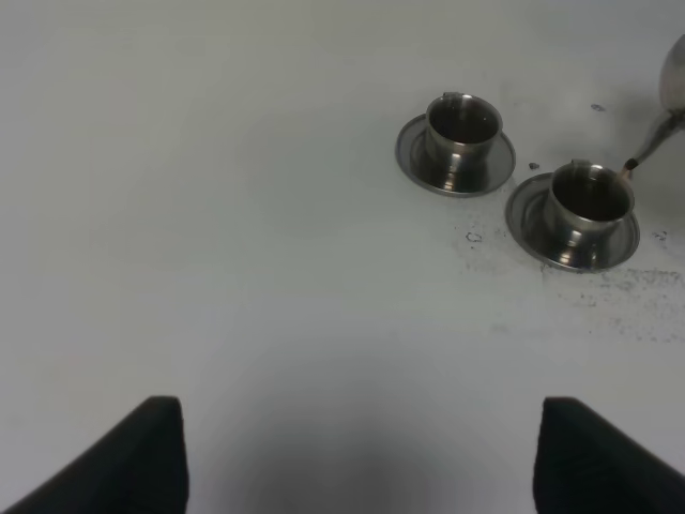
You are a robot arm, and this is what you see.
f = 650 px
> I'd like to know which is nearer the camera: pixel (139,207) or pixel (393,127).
pixel (139,207)
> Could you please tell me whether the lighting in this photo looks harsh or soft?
The lighting looks soft and fairly even, with only faint, diffuse shadows.
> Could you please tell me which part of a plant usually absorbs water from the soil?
The roots
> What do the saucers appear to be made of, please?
Shiny metal, perhaps stainless steel
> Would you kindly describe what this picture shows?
Two small, shiny cups on matching saucers stand on a pale, slightly marked surface, with part of a spouted vessel at the right edge and two dark gripper fingers at the bottom.
